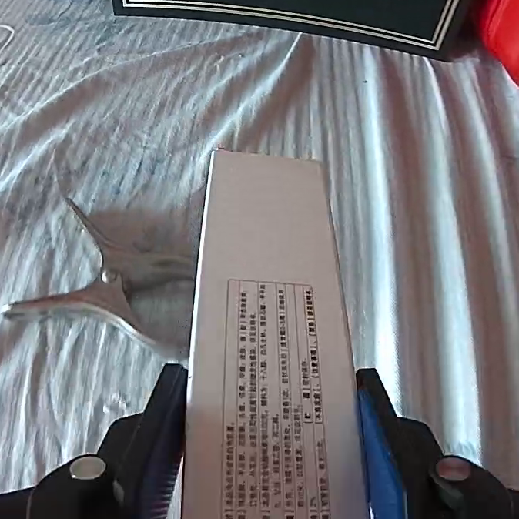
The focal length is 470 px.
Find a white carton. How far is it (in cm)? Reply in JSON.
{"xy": [272, 490], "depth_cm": 8.3}
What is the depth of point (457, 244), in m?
0.256
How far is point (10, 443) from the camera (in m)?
0.182
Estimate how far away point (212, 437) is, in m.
0.090
